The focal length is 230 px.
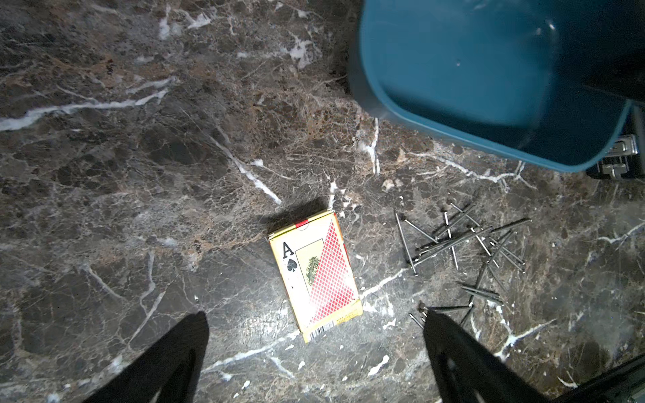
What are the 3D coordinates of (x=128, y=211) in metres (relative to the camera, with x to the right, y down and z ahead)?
(-0.153, 0.012, 0.185)

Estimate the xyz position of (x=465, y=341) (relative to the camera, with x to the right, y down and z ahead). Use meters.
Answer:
(0.050, 0.046, 0.075)

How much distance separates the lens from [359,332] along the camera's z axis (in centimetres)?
25.0

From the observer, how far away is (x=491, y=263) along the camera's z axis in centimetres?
30.9

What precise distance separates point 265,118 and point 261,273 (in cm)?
14.0

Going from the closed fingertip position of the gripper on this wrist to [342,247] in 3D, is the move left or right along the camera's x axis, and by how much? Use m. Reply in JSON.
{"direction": "right", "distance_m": 0.025}

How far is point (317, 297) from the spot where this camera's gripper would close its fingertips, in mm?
125

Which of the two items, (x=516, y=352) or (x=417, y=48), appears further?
(x=516, y=352)

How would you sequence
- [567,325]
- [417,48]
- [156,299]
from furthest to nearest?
[567,325] > [417,48] > [156,299]

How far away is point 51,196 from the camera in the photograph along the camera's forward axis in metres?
0.170

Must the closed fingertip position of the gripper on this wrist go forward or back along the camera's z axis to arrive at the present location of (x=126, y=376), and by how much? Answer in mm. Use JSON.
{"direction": "back", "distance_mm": 32}

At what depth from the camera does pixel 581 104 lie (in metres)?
0.237

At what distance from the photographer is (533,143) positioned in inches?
10.15

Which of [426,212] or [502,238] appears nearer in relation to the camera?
[426,212]

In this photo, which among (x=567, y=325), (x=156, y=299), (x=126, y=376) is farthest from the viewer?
(x=567, y=325)

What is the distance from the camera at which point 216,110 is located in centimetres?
20.3

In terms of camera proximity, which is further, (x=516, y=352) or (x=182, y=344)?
(x=516, y=352)

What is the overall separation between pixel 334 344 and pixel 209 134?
0.234 m

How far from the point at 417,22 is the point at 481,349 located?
25.0 cm

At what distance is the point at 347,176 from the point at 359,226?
0.176 feet

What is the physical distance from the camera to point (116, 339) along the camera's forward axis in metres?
0.184

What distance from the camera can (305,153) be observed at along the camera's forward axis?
22.8 centimetres

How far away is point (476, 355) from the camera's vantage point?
7.0cm

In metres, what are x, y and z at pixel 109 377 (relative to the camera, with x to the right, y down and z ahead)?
(-0.168, 0.138, 0.183)

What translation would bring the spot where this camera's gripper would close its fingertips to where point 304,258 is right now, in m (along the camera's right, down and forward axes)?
(-0.011, 0.004, 0.115)

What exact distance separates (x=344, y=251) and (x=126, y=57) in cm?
24.1
